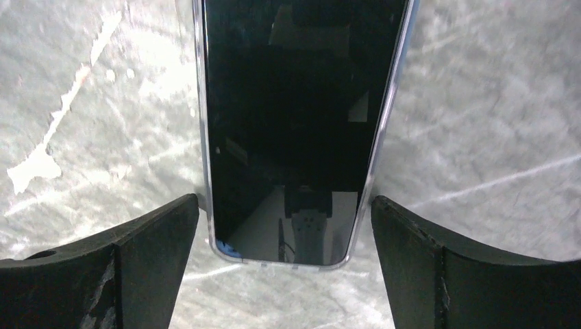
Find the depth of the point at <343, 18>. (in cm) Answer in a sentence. Seen from the camera, the point at <343, 18> lies at a depth of 10.9 cm.
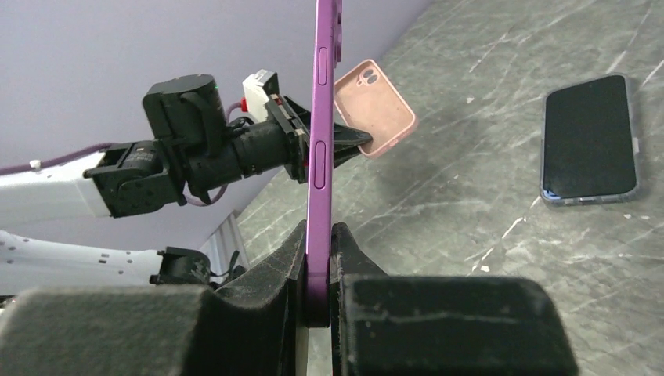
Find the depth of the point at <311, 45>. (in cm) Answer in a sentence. Seen from the camera, the point at <311, 45> lies at a depth of 70.9 cm.
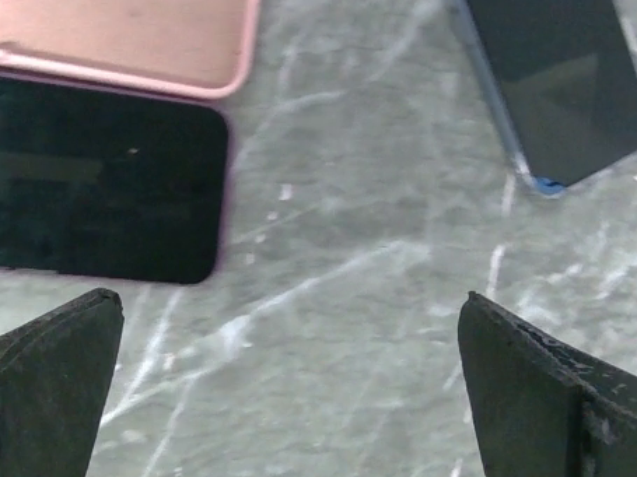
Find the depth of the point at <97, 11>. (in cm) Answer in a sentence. Seen from the camera, the point at <97, 11> lies at a depth of 22.0 cm.
